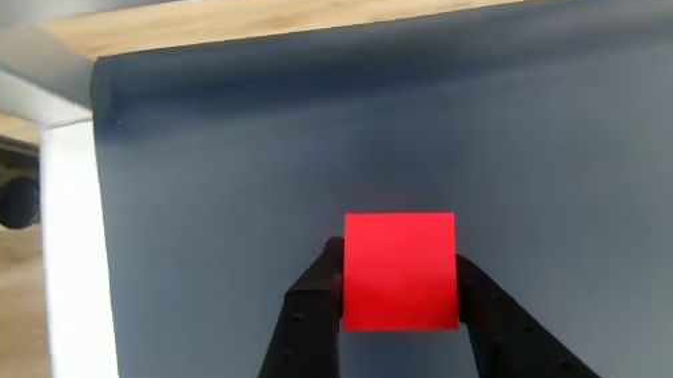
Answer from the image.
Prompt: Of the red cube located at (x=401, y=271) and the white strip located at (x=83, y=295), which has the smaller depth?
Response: red cube

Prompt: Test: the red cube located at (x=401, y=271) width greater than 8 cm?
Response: nope

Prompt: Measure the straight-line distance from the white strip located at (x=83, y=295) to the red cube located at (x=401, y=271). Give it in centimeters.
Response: 13.4

